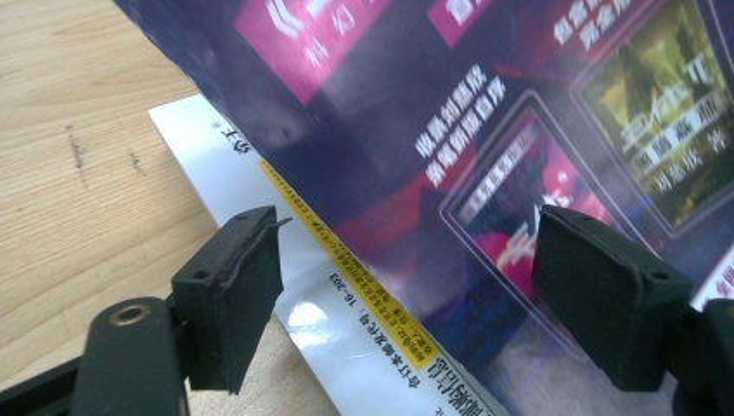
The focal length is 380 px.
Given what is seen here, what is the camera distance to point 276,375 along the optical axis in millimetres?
123

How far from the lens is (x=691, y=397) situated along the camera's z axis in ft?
0.193

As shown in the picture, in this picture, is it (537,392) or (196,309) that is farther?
(537,392)

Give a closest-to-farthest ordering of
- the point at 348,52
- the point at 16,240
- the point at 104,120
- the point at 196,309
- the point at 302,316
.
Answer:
the point at 196,309 → the point at 348,52 → the point at 302,316 → the point at 16,240 → the point at 104,120

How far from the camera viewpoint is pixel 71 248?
143mm

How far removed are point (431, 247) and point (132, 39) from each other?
218mm

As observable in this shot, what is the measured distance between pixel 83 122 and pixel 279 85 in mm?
142

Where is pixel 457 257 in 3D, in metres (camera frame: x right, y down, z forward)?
(0.025, 0.014, 0.105)

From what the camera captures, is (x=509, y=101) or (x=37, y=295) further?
(x=37, y=295)

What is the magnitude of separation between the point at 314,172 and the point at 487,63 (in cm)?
5.3

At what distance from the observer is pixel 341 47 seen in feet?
0.303

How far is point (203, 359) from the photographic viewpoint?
66 millimetres

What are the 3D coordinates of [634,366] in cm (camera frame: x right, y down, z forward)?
(4.7, 2.8, 6.5)

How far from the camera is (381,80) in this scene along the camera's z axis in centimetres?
9.5

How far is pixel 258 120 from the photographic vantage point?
9.7cm

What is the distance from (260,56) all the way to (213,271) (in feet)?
0.179

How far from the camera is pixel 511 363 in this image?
105mm

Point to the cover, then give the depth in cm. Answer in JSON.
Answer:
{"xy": [485, 130], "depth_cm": 10.1}
